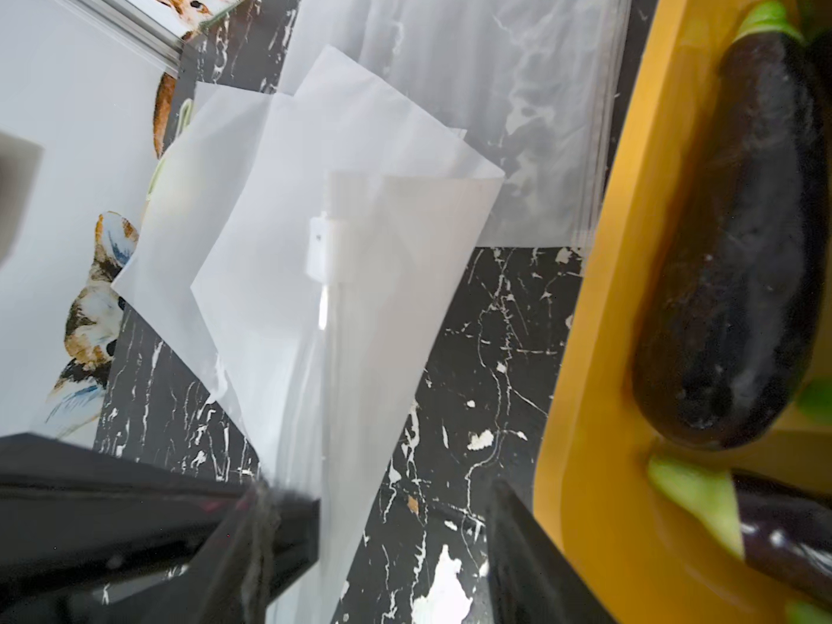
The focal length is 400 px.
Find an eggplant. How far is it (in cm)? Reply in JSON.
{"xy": [723, 348], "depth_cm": 12.3}
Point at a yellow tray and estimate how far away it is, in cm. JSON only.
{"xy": [652, 566], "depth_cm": 13.4}
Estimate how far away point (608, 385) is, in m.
0.130
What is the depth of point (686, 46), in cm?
13.2
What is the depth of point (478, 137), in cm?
24.0
